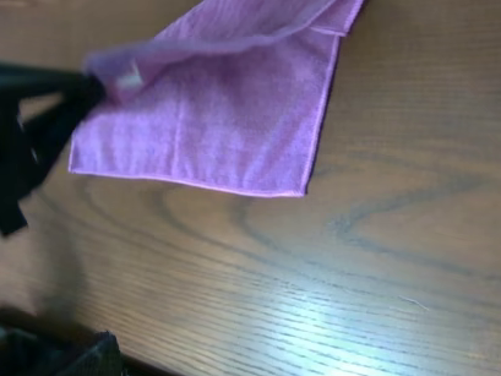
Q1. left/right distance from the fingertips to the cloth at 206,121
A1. Left: 3.8 in.

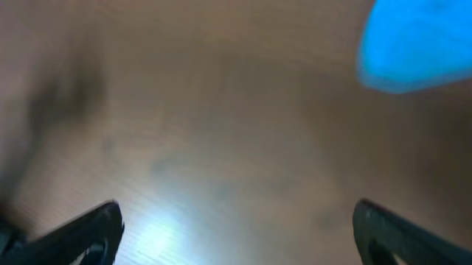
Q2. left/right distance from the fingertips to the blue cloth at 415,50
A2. Right: 10.0 in.

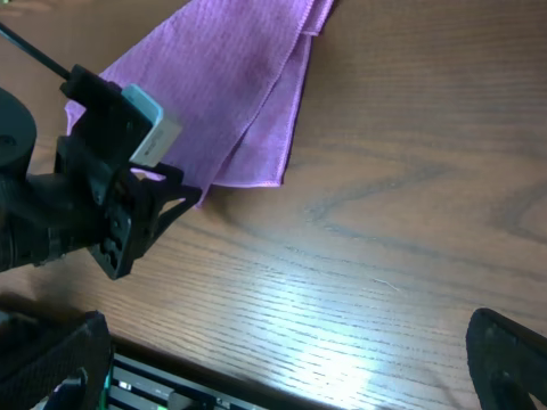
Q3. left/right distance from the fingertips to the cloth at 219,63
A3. Left: 2.5 in.

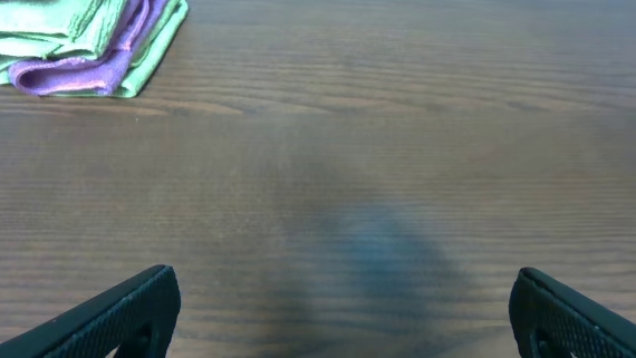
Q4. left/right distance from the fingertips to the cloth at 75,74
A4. Left: 8.2 in.

